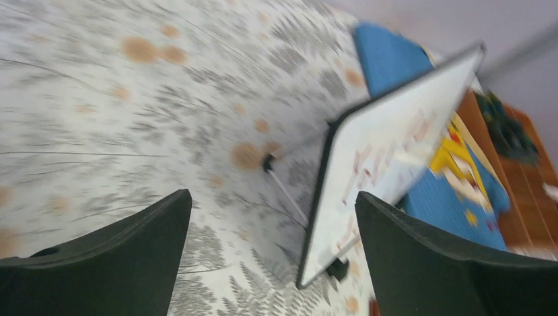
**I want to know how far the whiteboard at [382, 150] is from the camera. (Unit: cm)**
26.0 cm

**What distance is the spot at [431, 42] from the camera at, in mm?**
724 mm

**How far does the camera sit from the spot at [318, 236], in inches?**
9.9 in

